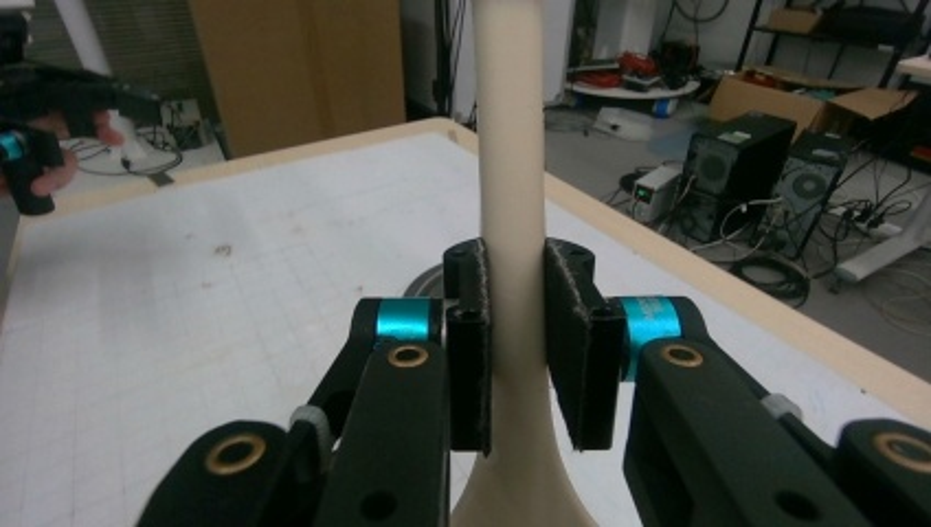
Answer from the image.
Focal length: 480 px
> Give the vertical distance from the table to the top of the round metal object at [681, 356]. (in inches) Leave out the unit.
8.0
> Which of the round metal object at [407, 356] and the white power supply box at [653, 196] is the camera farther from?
white power supply box
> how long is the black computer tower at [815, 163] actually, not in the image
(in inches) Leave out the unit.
15.5
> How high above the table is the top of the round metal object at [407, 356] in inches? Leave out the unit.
7.9
